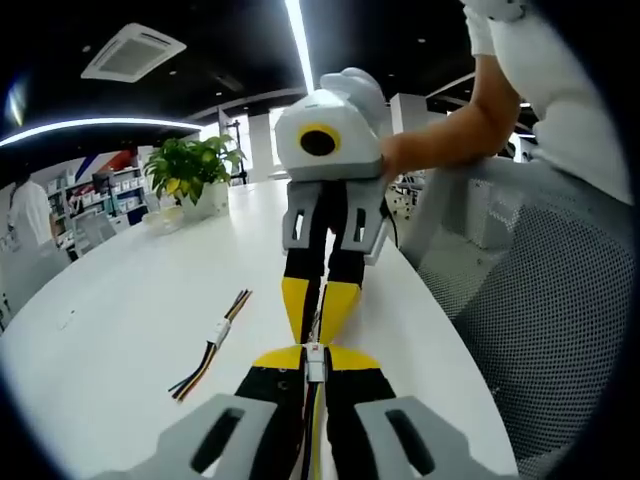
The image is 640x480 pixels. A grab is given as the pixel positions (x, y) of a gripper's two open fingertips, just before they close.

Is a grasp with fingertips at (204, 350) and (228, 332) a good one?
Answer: No

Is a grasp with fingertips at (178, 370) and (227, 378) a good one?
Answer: No

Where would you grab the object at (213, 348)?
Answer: [[204, 338], [229, 344]]

